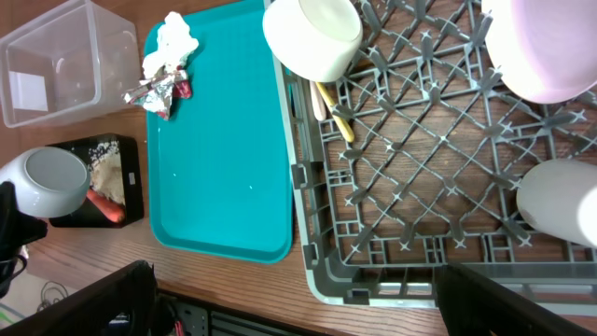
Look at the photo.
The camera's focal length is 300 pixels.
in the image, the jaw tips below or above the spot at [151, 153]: Below.
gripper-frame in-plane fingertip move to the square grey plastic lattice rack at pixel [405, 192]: 14 centimeters right and 12 centimeters down.
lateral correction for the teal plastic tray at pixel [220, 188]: 13 centimeters left.
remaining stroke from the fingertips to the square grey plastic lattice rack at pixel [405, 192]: 27 centimeters.
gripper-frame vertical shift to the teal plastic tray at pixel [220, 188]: 18 centimeters down.
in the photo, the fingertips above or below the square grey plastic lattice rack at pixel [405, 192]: Below.
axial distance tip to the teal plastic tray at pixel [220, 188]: 39 centimeters.
